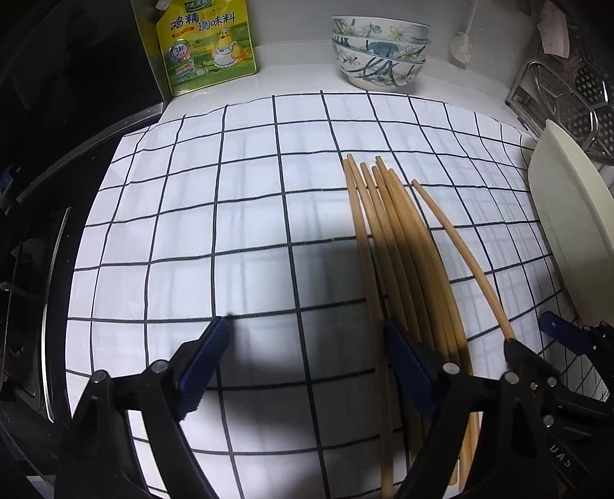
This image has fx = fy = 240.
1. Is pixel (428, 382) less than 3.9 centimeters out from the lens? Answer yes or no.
no
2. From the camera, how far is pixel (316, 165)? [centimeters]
Estimated at 16.5 centimeters.
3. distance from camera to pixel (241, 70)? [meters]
The depth is 0.239 meters.
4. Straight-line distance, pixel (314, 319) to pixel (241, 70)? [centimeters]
It comes to 32.6 centimeters.
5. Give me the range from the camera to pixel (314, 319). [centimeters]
Somewhere near 12.2 centimeters.
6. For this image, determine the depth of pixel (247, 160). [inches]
Estimated at 6.5 inches.
